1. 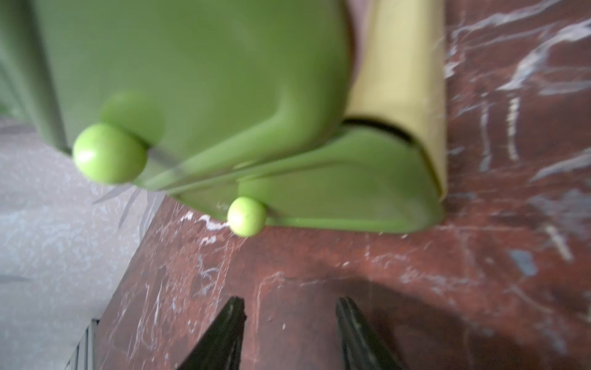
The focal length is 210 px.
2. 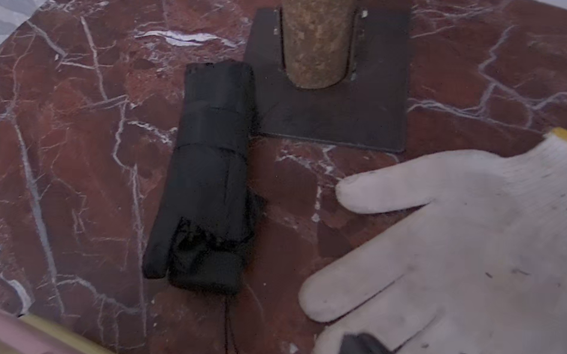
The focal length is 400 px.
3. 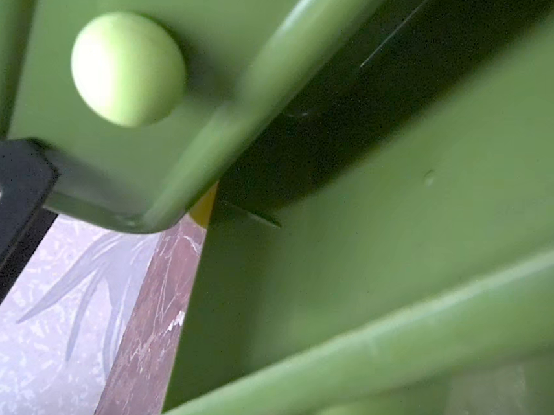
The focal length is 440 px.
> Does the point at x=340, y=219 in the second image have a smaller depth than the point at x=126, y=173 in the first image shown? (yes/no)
No.
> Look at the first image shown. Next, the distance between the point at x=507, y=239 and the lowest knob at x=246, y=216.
11.6 centimetres.
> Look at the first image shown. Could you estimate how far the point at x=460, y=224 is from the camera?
9.0 centimetres.
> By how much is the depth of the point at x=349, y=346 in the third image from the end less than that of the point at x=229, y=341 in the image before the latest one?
22.9 centimetres.
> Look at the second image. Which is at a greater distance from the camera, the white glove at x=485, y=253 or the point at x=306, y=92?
The point at x=306, y=92.
